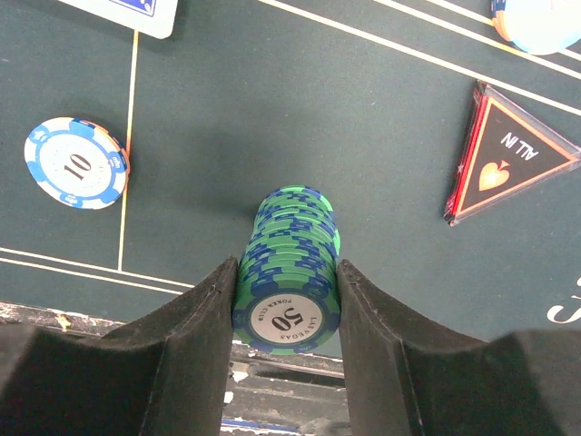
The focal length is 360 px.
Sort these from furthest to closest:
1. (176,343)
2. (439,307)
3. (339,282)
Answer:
(439,307) > (339,282) > (176,343)

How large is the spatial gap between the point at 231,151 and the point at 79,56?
71 mm

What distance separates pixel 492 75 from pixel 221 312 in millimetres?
147

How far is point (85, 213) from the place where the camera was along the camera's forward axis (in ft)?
0.589

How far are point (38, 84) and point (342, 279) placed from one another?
0.147m

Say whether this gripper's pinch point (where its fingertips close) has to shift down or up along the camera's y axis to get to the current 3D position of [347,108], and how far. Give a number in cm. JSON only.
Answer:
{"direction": "up", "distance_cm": 7.0}

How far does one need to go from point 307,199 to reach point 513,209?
0.114 meters

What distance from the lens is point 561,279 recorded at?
0.217 m

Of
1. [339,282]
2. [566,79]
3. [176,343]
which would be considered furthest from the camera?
[566,79]

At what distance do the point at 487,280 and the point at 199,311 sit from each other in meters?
0.190

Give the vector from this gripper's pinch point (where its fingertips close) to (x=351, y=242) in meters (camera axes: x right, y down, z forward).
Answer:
(0.035, -0.009, 0.047)

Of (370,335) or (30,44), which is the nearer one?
(370,335)

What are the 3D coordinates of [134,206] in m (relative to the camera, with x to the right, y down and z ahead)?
(-0.079, -0.008, 0.179)

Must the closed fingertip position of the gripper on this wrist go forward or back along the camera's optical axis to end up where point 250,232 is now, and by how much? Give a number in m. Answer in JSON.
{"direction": "forward", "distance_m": 0.041}

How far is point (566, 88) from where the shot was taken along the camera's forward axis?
6.12 inches

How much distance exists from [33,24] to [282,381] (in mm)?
257

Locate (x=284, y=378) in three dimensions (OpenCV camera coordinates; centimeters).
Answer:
(-0.5, 12.0, 27.1)

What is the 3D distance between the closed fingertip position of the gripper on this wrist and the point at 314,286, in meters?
0.027

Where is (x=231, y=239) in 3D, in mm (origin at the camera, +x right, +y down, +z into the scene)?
(-32, 10, 192)

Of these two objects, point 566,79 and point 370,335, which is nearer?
point 370,335

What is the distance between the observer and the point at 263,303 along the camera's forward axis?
12.5cm

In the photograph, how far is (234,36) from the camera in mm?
140

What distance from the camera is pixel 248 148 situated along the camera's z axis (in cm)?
16.5

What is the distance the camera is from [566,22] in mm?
133

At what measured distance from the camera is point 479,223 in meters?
0.193

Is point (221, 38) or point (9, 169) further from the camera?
point (9, 169)

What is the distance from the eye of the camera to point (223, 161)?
16.8 centimetres
